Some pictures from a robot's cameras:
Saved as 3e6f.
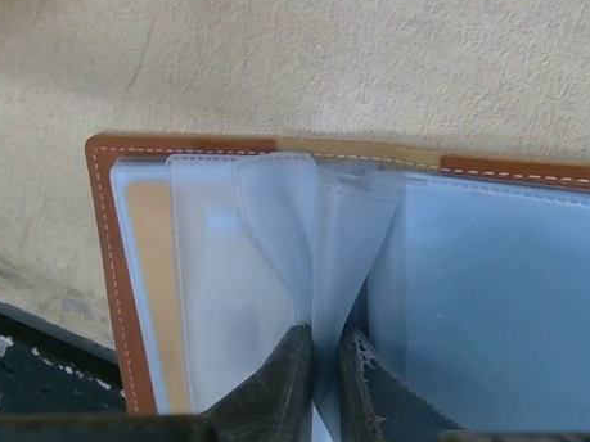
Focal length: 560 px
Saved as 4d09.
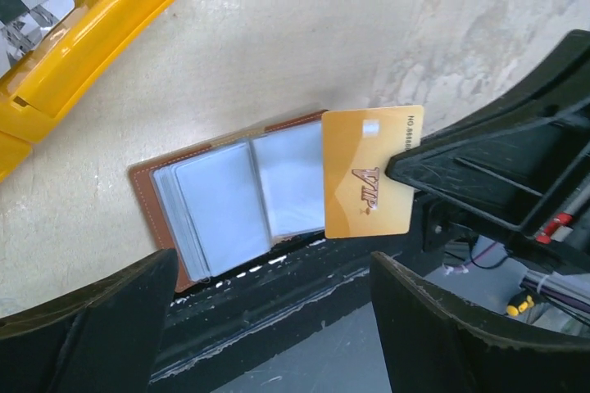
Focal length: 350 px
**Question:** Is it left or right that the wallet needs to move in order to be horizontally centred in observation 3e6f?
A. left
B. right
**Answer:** A

